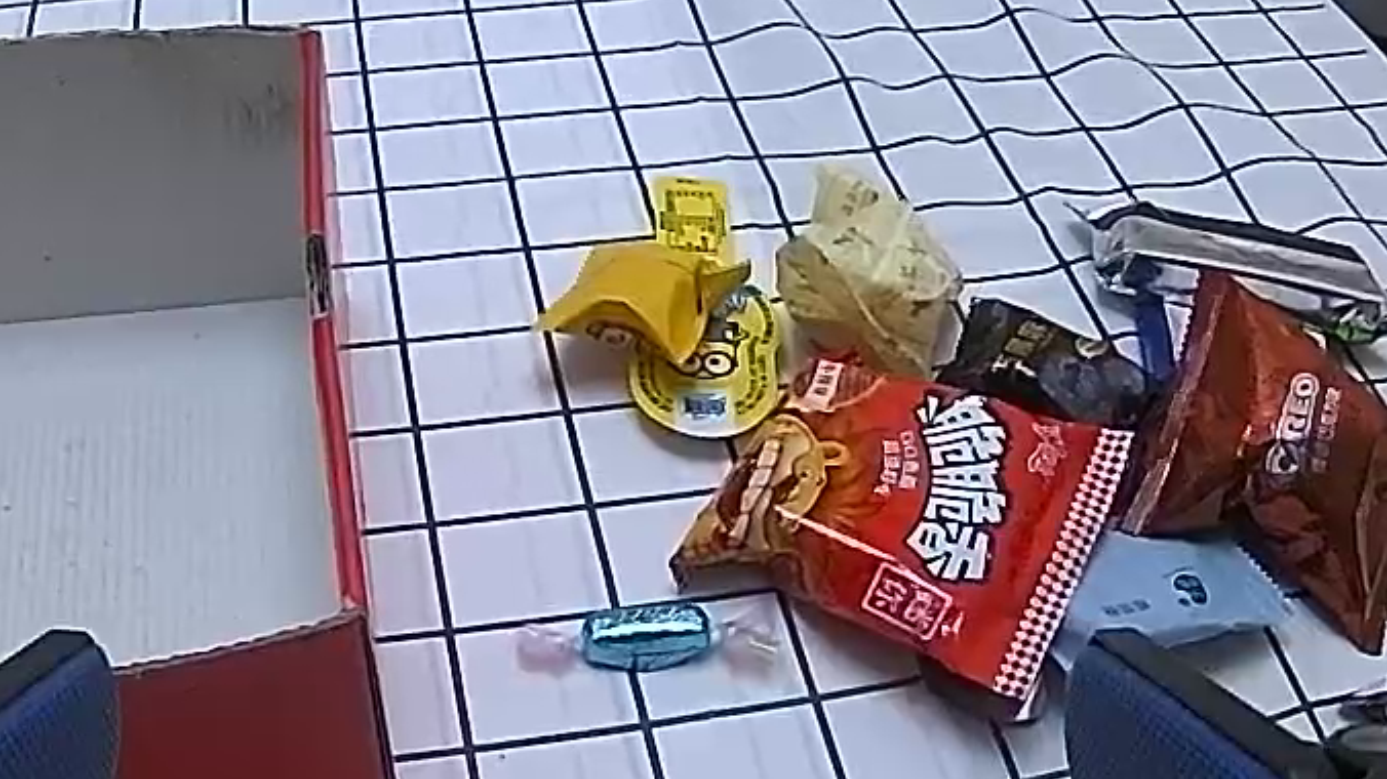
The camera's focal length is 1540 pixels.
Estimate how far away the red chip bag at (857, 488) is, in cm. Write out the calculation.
Actual size ≈ 10.3 cm
Opposite edges: (739, 441), (1076, 578)
Size in pixels = √((1076 − 739)² + (578 − 441)²) = 364 px
Distance from the camera = focal length × actual size ÷ size in pixels = 1540 × 10.3 ÷ 364 = 43.6 cm
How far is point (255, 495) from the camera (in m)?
0.45
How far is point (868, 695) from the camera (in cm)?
40.4
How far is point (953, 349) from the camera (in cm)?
48.8
